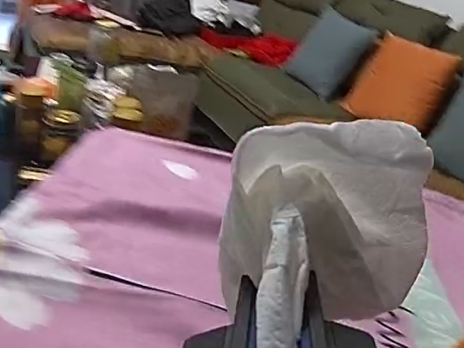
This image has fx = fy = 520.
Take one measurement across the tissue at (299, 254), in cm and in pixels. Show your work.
Real span ≈ 5.1 cm
Endpoints: (219, 250), (423, 261)
Span in the image = sqrt((423 - 219)^2 + (261 - 250)^2) = 204 px
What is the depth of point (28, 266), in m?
0.264
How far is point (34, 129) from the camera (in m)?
1.045
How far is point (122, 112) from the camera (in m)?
1.035
